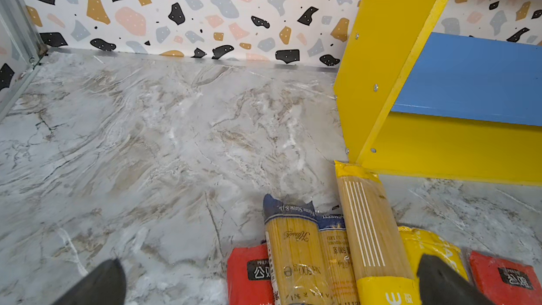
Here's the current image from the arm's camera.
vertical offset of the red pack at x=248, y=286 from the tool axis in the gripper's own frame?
Down: 8.5 inches.
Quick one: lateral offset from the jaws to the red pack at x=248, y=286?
Left: 1.0 inches.
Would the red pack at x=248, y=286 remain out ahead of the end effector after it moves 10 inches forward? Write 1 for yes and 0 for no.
0
